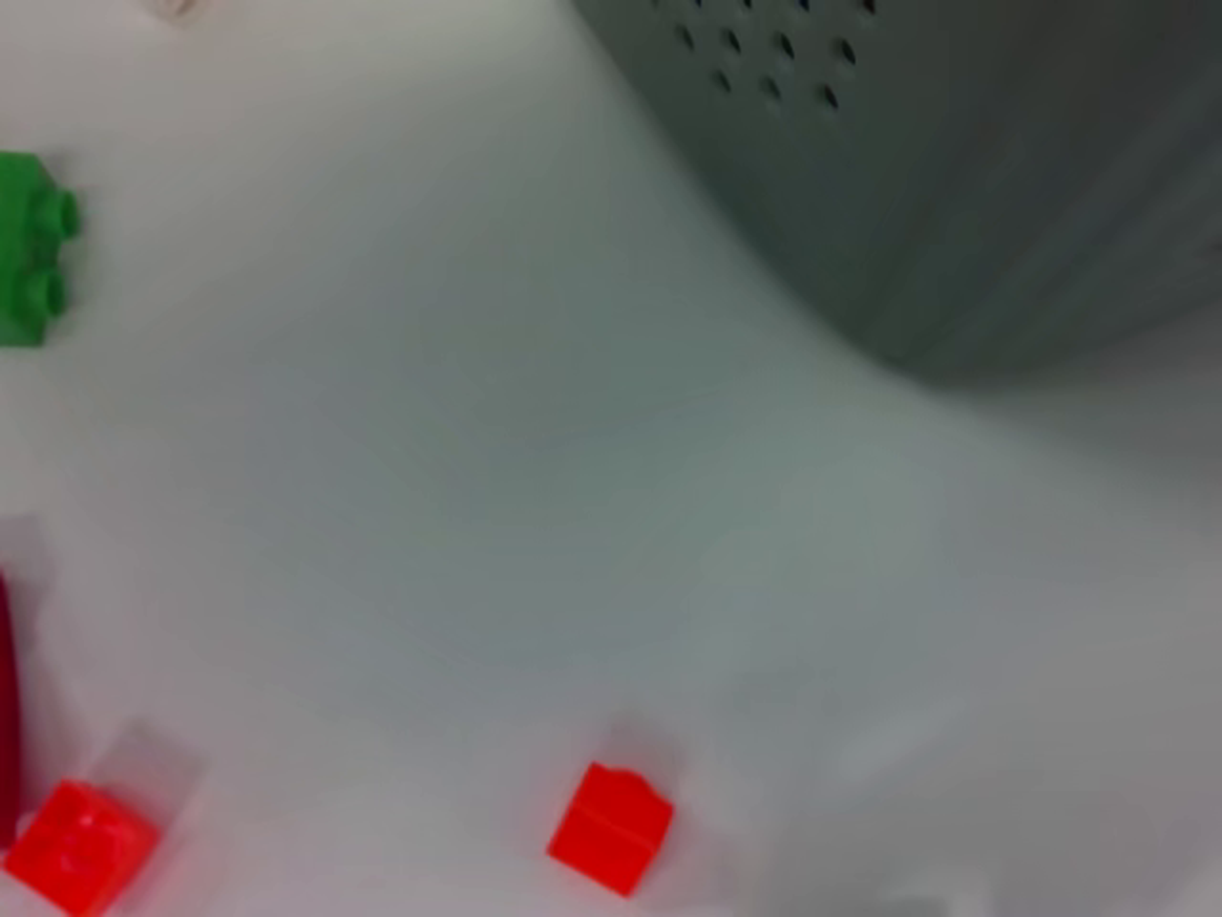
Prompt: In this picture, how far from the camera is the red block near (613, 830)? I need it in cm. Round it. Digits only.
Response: 19

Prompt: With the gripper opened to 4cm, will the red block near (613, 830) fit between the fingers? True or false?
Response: true

